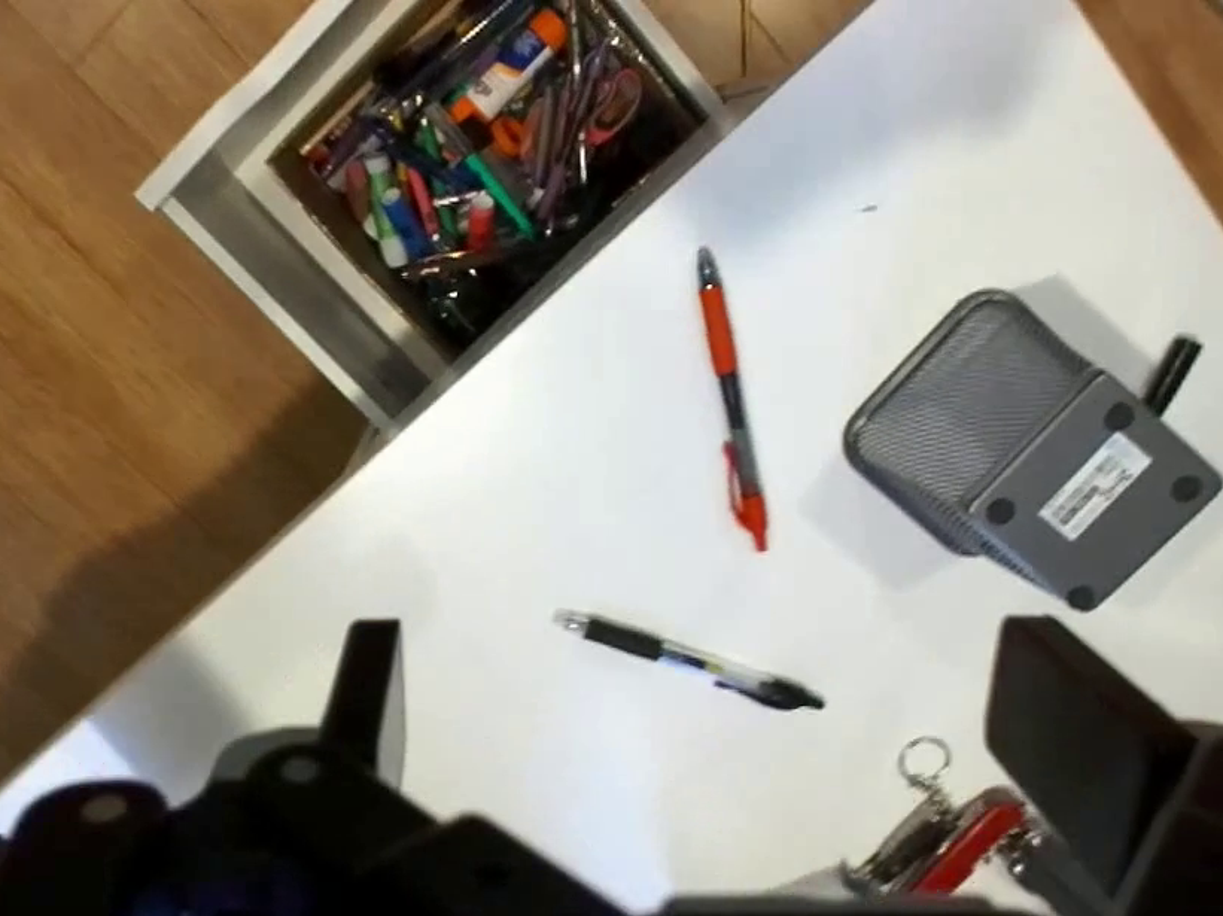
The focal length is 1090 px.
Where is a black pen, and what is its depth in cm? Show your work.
Pixel: (772, 690)
Edge pixels: (555, 618), (822, 707)
Apparent span = √((822 − 555)² + (707 − 618)²) = 281 px
Real span ≈ 14.1 cm
Distance from the camera = focal length × real span ÷ apparent span = 1090 × 14.1 ÷ 281 = 54.7 cm
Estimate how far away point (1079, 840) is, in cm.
13.7
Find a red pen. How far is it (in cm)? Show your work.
Pixel: (745, 481)
Edge pixels: (698, 250), (757, 550)
Apparent span = √((757 − 698)² + (550 − 250)²) = 306 px
Real span ≈ 14.2 cm
Distance from the camera = focal length × real span ÷ apparent span = 1090 × 14.2 ÷ 306 = 50.6 cm
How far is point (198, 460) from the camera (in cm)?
125.7
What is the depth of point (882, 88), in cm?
45.2
